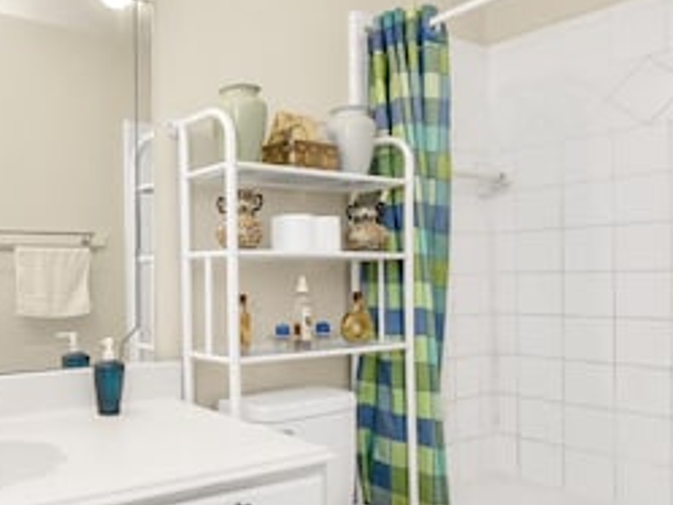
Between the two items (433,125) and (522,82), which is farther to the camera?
(522,82)

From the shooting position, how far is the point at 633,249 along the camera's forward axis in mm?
2488

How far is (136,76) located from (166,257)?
0.47 metres

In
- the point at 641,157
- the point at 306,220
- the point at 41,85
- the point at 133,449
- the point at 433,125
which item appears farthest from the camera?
the point at 641,157

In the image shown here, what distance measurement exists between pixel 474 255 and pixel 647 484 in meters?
0.91

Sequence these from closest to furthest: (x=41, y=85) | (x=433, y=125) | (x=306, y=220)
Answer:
(x=41, y=85)
(x=306, y=220)
(x=433, y=125)

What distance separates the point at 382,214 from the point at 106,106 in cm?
92

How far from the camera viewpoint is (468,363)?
2.63 meters

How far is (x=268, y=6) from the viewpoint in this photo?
1.93m

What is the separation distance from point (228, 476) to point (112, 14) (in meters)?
1.15

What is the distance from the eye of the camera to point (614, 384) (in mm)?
2489

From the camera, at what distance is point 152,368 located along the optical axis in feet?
5.00

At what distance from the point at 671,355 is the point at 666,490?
1.39ft

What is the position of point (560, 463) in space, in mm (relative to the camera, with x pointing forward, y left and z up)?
(2548, -706, -751)

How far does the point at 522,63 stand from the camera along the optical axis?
275 centimetres

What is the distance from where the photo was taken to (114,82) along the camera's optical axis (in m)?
1.52

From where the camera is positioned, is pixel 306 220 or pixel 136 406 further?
pixel 306 220

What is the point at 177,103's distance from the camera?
5.44 feet

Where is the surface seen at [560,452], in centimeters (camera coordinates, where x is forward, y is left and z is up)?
(255, -71, -71)

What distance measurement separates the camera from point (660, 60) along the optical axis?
8.12 ft

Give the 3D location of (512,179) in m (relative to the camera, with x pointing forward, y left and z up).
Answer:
(2.73, -0.58, 0.26)

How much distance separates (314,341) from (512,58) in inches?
58.8

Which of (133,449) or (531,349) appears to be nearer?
(133,449)
